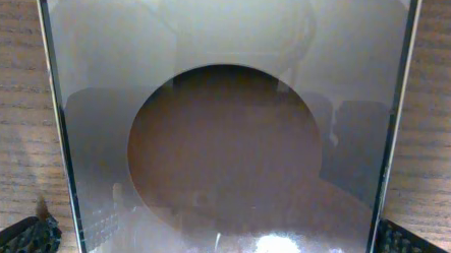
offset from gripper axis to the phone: 1 cm right, 6 cm up
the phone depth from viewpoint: 7 cm
